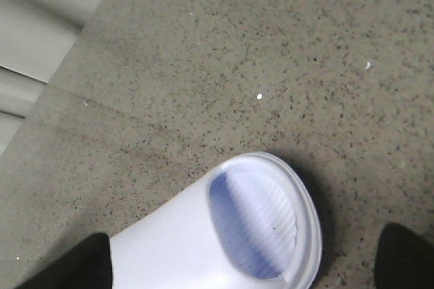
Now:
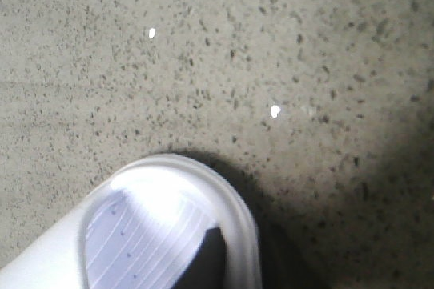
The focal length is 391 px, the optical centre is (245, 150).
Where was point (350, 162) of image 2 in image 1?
[351, 180]
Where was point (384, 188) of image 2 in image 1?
[365, 195]
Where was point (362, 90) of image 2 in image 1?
[365, 145]
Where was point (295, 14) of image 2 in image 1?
[341, 103]
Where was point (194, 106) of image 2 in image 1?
[273, 139]
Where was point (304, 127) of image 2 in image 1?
[332, 159]
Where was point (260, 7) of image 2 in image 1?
[325, 96]
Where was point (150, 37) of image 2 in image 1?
[258, 97]
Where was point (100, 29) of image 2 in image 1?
[226, 86]
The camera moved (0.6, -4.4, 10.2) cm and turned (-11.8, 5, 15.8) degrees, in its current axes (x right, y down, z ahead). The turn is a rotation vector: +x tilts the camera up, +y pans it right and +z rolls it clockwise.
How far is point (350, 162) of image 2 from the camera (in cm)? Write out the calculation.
Same point in image 1: (351, 180)
Lens distortion: small
With the camera's turn undone = (351, 180) rotated by (11.8, -5, -15.8) degrees = (310, 75)
Parallax in y = 75 - 162 = -87 px
Pixels from centre = 75 - 150 = -75 px
Depth = (focal length × move down - pixels from centre × move ahead) / parallax = (391 × (-4.4) - (-75) × 10.2) / (-87) = (-1720.4 - (-765)) / (-87) = -955.4 / (-87) = 11.0 cm
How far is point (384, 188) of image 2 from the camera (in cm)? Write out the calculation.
Same point in image 1: (365, 195)
Lens distortion: small
With the camera's turn undone = (365, 195) rotated by (11.8, -5, -15.8) degrees = (326, 86)
Parallax in y = 86 - 188 = -102 px
Pixels from centre = 86 - 150 = -64 px
Depth = (focal length × move down - pixels from centre × move ahead) / parallax = (391 × (-4.4) - (-64) × 10.2) / (-102) = (-1720.4 - (-652.8)) / (-102) = -1067.6 / (-102) = 10.5 cm
